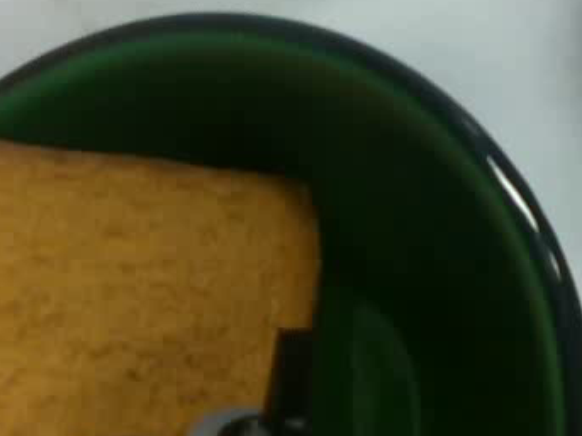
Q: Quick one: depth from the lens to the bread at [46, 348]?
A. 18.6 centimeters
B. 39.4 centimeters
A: A.
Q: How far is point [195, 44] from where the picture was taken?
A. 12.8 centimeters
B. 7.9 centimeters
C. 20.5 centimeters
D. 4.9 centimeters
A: C.
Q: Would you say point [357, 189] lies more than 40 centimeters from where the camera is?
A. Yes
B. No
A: B.
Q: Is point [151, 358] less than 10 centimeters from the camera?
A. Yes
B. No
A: B.
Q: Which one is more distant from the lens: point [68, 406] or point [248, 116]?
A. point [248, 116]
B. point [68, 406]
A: A.
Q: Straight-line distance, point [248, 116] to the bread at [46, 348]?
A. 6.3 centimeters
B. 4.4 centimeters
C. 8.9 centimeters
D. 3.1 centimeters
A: A.
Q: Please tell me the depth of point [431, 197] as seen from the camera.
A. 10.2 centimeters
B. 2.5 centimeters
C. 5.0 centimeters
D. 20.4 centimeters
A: D.
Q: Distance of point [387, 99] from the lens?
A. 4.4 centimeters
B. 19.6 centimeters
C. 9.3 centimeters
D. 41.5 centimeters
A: B.
